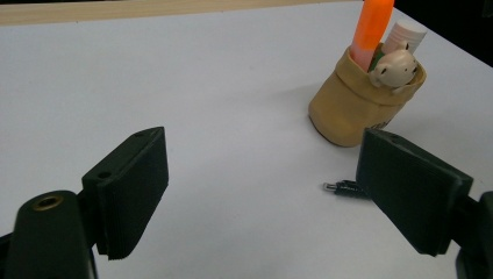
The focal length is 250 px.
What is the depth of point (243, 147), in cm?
23.3
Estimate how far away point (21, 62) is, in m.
0.254
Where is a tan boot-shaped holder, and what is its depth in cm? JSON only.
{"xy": [351, 107], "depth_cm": 22.0}
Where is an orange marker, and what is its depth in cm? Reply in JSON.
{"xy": [376, 14], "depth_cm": 18.0}
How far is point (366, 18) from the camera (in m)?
0.187
